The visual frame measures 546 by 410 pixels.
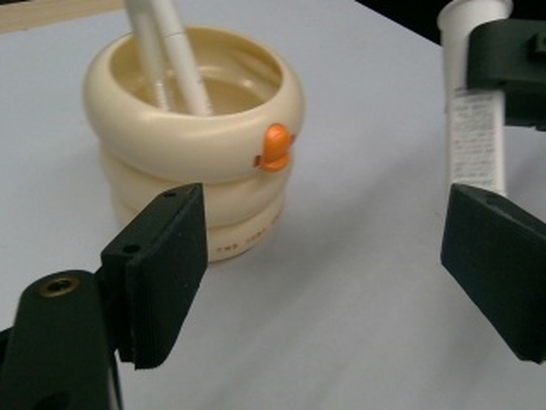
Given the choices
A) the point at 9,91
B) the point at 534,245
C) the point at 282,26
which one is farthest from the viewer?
the point at 282,26

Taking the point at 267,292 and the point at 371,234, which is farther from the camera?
the point at 371,234

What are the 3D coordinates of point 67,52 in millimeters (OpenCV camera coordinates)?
(-181, -136, 339)

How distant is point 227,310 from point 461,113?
14.9 centimetres

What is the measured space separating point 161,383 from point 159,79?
14.6 cm

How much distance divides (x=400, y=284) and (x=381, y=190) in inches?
3.15

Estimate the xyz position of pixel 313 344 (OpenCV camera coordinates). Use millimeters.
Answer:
(22, 74, 196)

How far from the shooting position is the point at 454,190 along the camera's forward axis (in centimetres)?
9.4

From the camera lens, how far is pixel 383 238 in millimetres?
248

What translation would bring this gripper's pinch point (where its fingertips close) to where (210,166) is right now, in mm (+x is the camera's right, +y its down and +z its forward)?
(-45, -22, 44)

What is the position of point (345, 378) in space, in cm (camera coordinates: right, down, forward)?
(3.7, 8.9, 18.7)

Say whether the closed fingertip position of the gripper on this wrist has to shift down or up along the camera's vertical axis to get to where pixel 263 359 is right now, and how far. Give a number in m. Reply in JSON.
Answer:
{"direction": "down", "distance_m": 0.072}

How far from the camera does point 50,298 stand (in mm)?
67

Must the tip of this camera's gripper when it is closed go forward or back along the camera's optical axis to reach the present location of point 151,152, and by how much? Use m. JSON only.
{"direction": "forward", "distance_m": 0.043}

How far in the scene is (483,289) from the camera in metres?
0.09

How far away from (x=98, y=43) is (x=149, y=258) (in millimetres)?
353

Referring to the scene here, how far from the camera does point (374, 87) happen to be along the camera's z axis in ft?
1.22

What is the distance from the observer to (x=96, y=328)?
6.0 centimetres

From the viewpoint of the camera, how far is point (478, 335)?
21.1 cm

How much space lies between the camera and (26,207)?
23.0 cm

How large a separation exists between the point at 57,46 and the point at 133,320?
0.35m

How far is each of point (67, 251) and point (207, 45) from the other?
0.457ft

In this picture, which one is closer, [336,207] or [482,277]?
[482,277]

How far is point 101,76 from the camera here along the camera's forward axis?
0.530 ft

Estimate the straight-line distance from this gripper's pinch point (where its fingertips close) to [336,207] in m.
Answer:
0.15

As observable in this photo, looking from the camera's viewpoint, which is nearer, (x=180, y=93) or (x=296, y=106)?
(x=296, y=106)

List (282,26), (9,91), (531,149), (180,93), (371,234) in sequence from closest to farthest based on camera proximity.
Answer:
(180,93), (371,234), (9,91), (531,149), (282,26)
